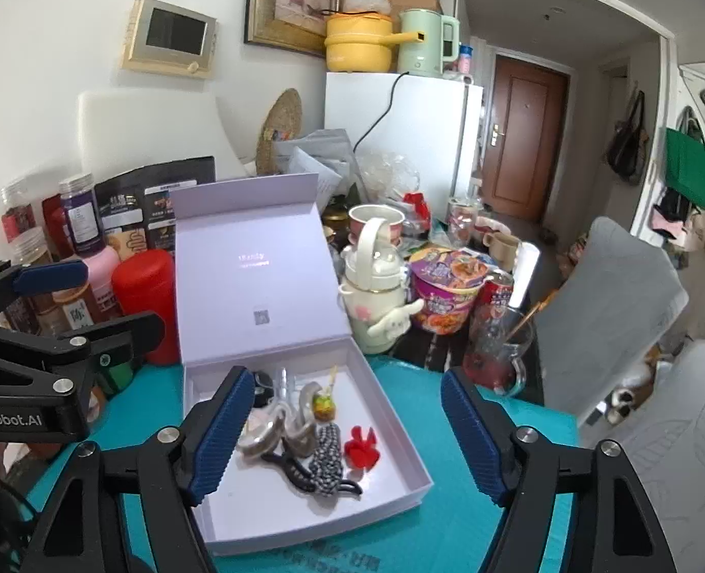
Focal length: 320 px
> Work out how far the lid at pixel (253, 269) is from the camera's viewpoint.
41.0 cm
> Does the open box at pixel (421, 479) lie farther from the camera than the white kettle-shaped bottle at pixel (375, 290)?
No
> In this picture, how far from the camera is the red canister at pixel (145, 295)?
34.1 cm
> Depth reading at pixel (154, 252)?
37.9 cm
